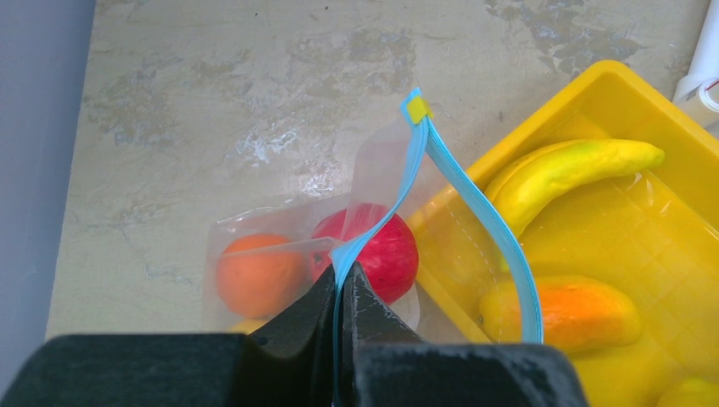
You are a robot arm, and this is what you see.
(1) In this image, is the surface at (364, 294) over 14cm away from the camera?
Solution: no
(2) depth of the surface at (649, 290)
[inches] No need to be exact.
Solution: 12
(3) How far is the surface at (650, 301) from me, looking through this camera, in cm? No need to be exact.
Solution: 31
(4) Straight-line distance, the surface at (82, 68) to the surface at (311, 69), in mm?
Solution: 288
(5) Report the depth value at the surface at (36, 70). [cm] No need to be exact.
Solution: 40
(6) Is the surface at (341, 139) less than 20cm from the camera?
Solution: no
